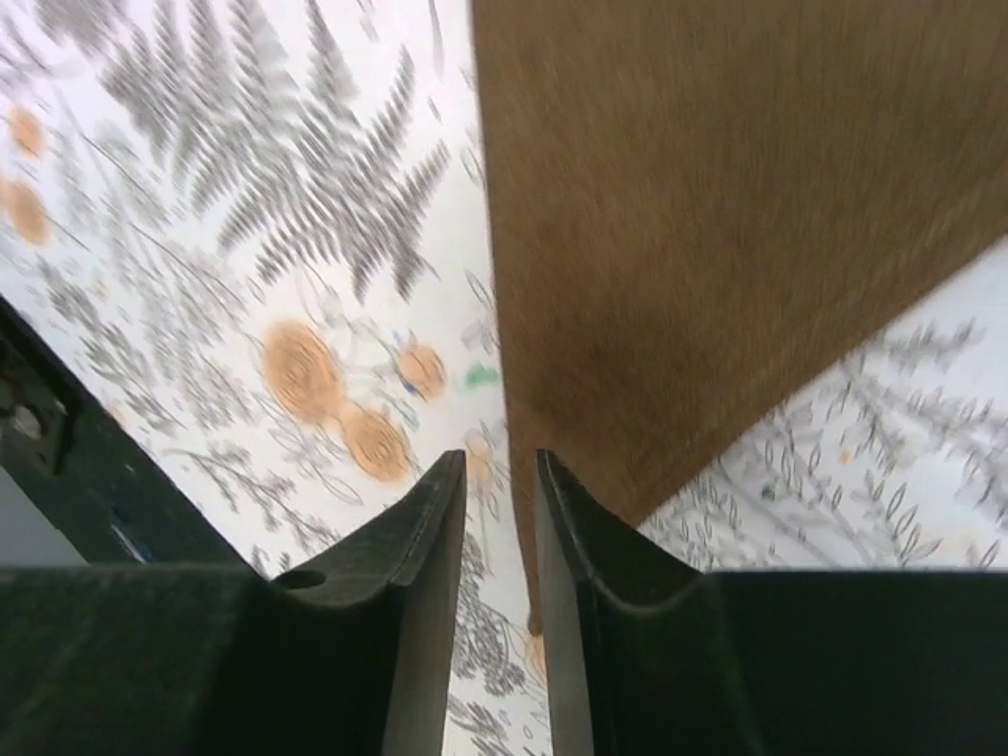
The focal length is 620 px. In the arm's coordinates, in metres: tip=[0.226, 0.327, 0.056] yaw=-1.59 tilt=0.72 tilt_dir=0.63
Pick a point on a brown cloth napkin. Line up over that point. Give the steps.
Brown cloth napkin: at (733, 181)
Going straight down, the gripper lands at: (566, 409)
Offset right in the image ≈ 0.041 m
Offset up in the image ≈ 0.066 m
Image right, in the arm's axes = (cos(yaw), sin(yaw)) = (cos(-1.59), sin(-1.59)) = (-0.019, -1.000)
Image up, in the arm's axes = (-sin(yaw), cos(yaw)) = (1.000, -0.019)
Move = offset right × image right + offset up × image up = 0.041 × (-0.019, -1.000) + 0.066 × (1.000, -0.019) = (0.065, -0.042) m
Target = tip + move = (0.226, 0.327) + (0.065, -0.042) = (0.291, 0.285) m
Length of the move = √(0.065² + (-0.042)²) = 0.077 m
Lined up to begin with (within 0.02 m)? 0.077 ≥ 0.02, so no
